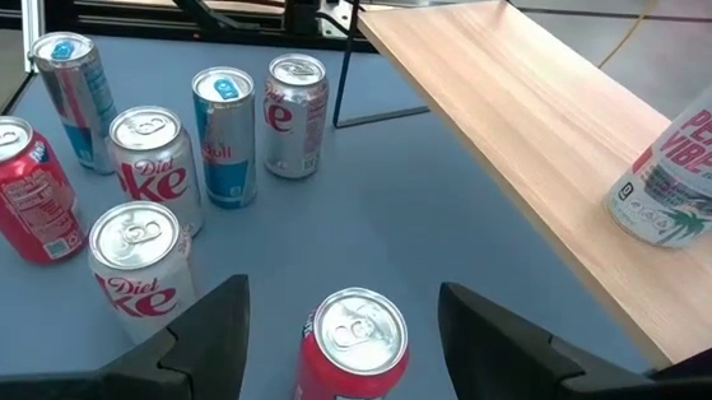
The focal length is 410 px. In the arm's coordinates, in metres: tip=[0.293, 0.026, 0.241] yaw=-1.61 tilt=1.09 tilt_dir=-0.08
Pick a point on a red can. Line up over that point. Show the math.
Red can: at (354, 350)
Spot straight below the gripper: below the image
Offset right in the image ≈ 0.021 m
Offset up in the image ≈ 0.044 m
Image right, in the arm's axes = (cos(yaw), sin(yaw)) = (cos(-1.61), sin(-1.61)) = (-0.039, -0.999)
Image up, in the arm's axes = (-sin(yaw), cos(yaw)) = (0.999, -0.039)
Move = offset right * image right + offset up * image up = 0.021 * (-0.039, -0.999) + 0.044 * (0.999, -0.039) = (0.043, -0.023) m
Goal = tip + move = (0.293, 0.026) + (0.043, -0.023) = (0.336, 0.003) m
Length of the move = sqrt(0.043^2 + (-0.023)^2) = 0.049 m
Lined up before moving (within 0.02 m)? 0.049 >= 0.02, so no
